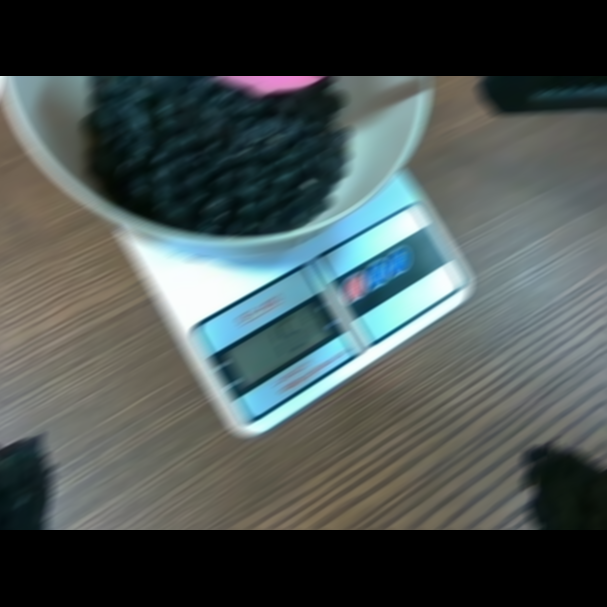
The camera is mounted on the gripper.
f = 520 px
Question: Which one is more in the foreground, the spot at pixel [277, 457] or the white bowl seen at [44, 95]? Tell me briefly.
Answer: I'd say the white bowl seen at [44, 95].

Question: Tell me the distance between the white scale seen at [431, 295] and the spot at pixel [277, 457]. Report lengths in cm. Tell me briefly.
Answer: approx 12 cm

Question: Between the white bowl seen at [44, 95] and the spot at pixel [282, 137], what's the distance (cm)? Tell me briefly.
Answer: ~10 cm

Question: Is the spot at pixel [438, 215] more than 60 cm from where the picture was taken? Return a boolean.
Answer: false

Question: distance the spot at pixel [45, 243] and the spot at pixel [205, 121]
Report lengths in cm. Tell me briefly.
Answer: About 11 cm apart.

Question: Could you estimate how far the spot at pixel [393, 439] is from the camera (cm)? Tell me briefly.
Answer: I'd estimate 28 cm.

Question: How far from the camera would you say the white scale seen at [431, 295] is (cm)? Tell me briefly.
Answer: 28 cm, roughly.

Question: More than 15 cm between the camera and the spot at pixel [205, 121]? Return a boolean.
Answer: true

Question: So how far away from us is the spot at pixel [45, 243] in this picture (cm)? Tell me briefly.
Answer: The camera is 27 cm from the spot at pixel [45, 243].

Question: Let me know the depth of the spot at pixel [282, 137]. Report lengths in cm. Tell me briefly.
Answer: Its depth is about 25 cm.

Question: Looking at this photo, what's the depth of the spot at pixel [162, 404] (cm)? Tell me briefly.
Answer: About 26 cm.

